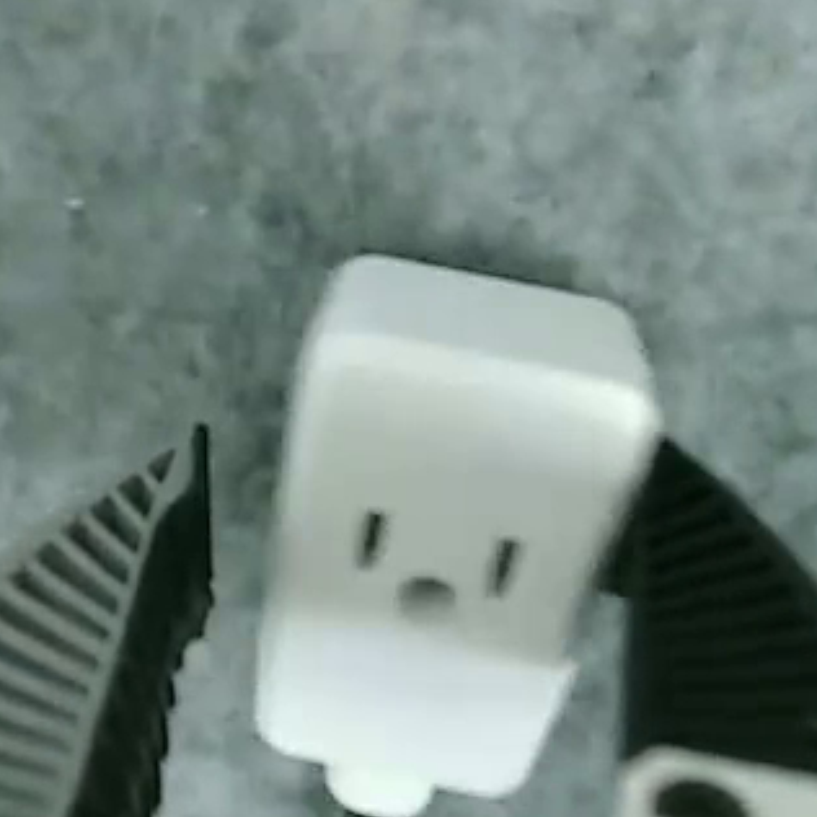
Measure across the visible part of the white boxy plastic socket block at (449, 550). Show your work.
True size ≈ 2.9 cm
Edge pixels: (276, 516), (593, 579)
Size in the image = √((593 − 276)² + (579 − 516)²) = 323 px
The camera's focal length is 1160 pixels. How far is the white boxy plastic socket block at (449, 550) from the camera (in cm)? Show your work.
Distance from the camera = focal length × true size ÷ size in the image = 1160 × 2.9 ÷ 323 = 10.4 cm
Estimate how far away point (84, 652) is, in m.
0.092
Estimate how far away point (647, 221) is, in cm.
11.6
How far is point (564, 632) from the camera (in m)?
0.108
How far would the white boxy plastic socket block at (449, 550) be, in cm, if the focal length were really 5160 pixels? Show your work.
Distance from the camera = focal length × true size ÷ size in the image = 5160 × 2.9 ÷ 323 = 46.3 cm
